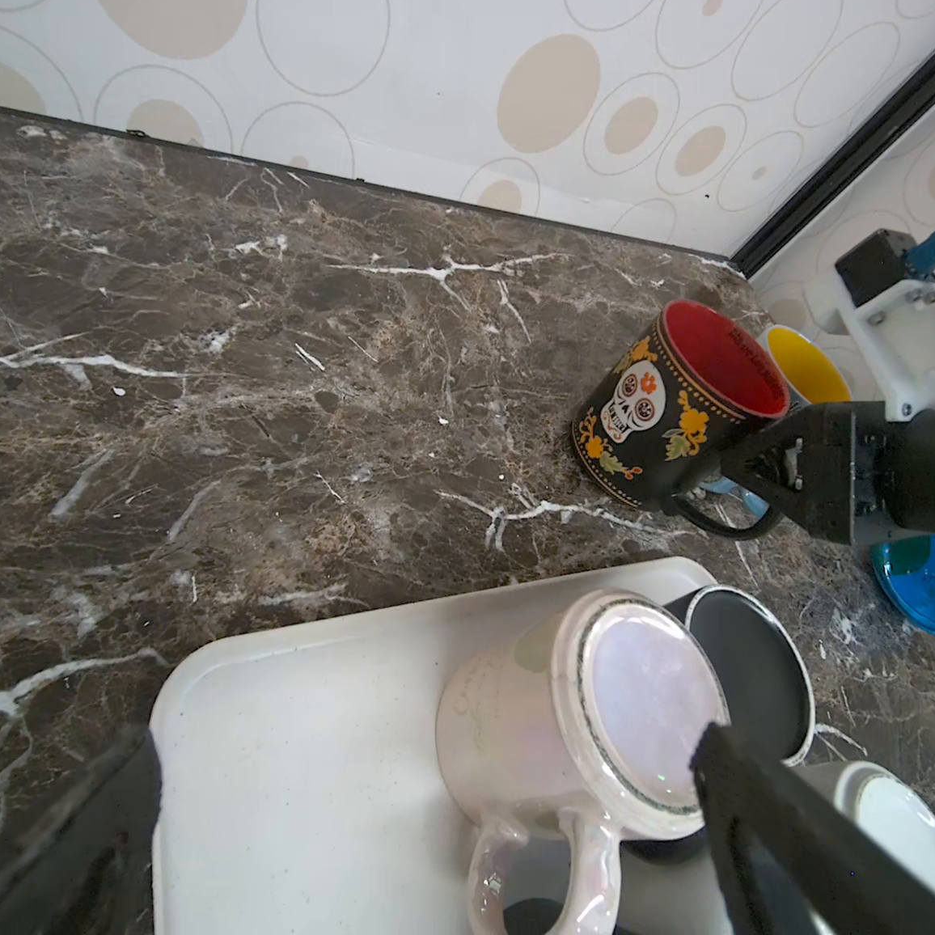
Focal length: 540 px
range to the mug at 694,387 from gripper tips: 12.3 in
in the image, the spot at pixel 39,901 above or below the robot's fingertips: below
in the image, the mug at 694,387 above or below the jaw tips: above
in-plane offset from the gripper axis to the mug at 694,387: 6.7 in to the right / 1.3 in down
